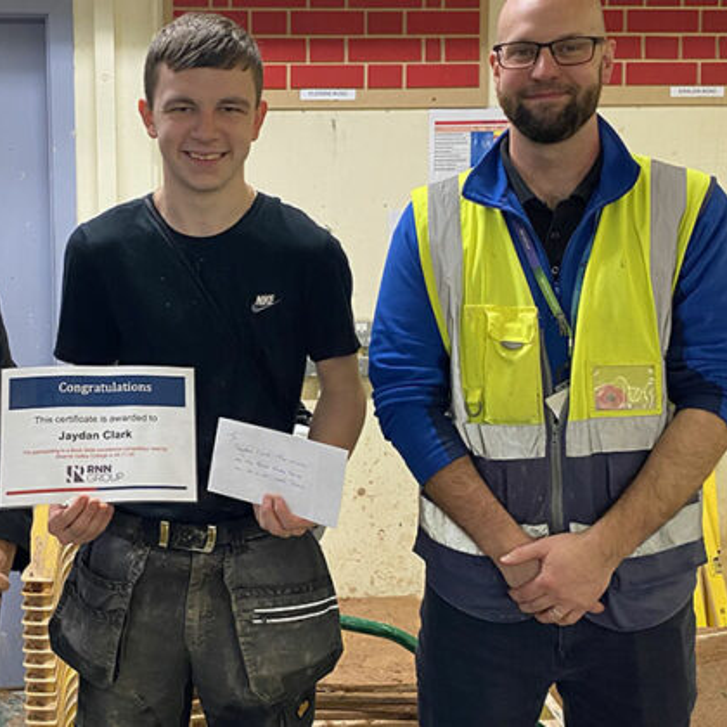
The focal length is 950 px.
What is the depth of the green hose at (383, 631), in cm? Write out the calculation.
Edges: (339, 618), (417, 644)
Real size ≈ 21.4 cm
Size in pixels = √((417 - 339)² + (644 - 618)²) = 82 px
Distance = focal length × real size / size in pixels = 950 × 21.4 / 82 = 247.9 cm
